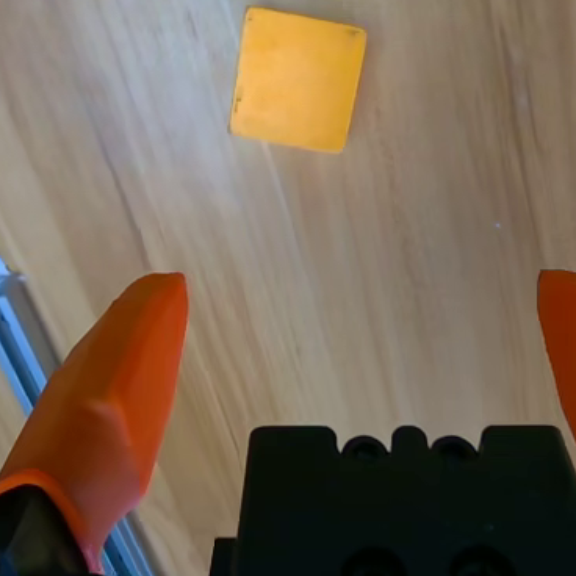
Input: So how far away from us is the cube at (298,80) in this picture? No need to be exact. Don't use digits.
Output: eight inches
